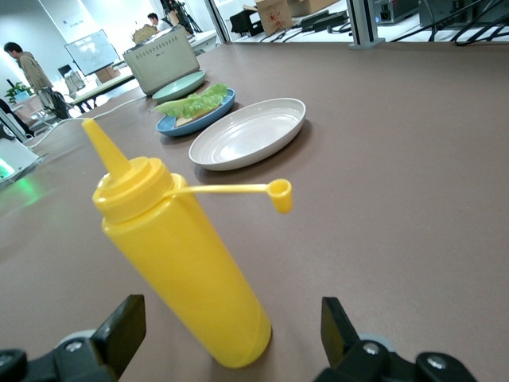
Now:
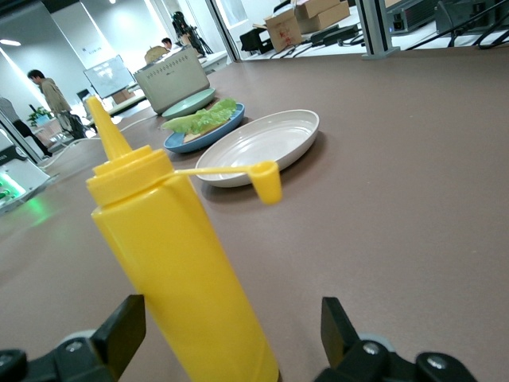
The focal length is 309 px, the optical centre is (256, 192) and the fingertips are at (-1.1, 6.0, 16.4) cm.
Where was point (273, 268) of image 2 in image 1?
[262, 243]
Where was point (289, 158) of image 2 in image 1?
[277, 145]
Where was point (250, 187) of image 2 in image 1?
[241, 171]
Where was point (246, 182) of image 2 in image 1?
[238, 166]
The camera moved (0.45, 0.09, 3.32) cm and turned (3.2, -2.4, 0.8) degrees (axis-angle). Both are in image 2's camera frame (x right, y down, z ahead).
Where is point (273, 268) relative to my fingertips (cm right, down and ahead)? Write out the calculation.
Same point in image 1: (262, 243)
Lens distortion: small
Corrected for the turn = (262, 243) rotated by (-3.2, 2.4, -0.8) degrees = (276, 261)
Disparity in y = 261 - 268 = -7 px, too small to triangulate
Depth ~ 26.4 cm
Right of the camera = (x - centre x) * depth / focal length = (273 - 256) * 26.4 / 309 = 1.5 cm
Down from the camera = (y - centre y) * depth / focal length = (268 - 192) * 26.4 / 309 = 6.5 cm
From the fingertips = (right, down, depth) - fingertips = (1.5, 6.5, 26.4) - (-1.1, 6.0, 16.4) = (2.6, 0.5, 10.0) cm
Between the fingers? no
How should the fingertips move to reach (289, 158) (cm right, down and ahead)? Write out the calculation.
Same point in image 1: (277, 145)
Lens distortion: small
Corrected for the turn = (277, 145) rotated by (-3.2, 2.4, -0.8) degrees = (289, 162)
Disparity in y = 162 - 158 = 4 px, too small to triangulate
Depth ~ 37.9 cm
Right of the camera = (x - centre x) * depth / focal length = (289 - 256) * 37.9 / 309 = 4.0 cm
Down from the camera = (y - centre y) * depth / focal length = (158 - 192) * 37.9 / 309 = -4.2 cm
From the fingertips = (right, down, depth) - fingertips = (4.0, -4.2, 37.9) - (-1.1, 6.0, 16.4) = (5.1, -10.2, 21.5) cm
Between the fingers? no
